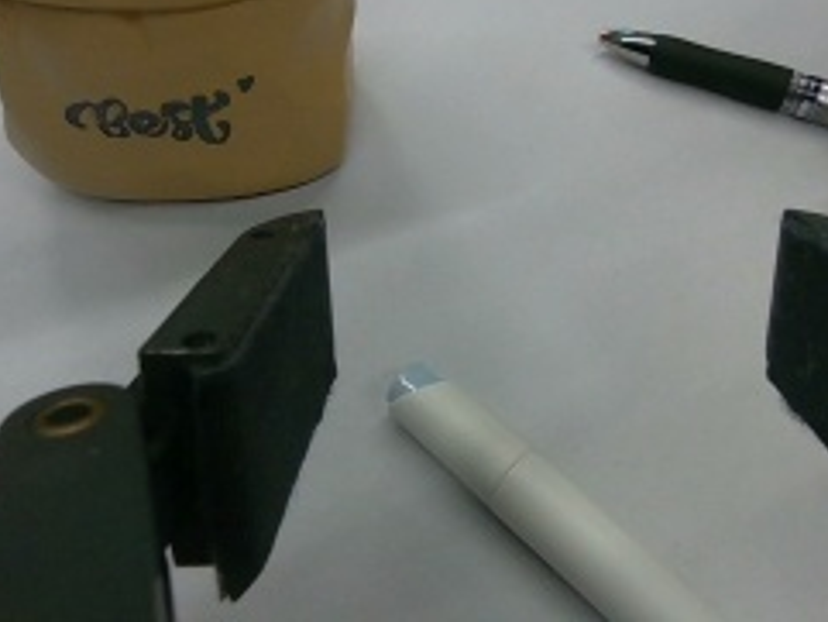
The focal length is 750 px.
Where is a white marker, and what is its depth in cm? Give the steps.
Position in the image: (537, 486)
Endpoints: (520, 538), (571, 482)
Apparent size = sqrt((571 - 520)^2 + (538 - 482)^2) = 76 px
True size ≈ 1.3 cm
Distance from the camera = focal length * true size / apparent size = 750 * 1.3 / 76 = 12.8 cm
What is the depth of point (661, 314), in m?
0.17
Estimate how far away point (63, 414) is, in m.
0.07
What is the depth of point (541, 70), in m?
0.22
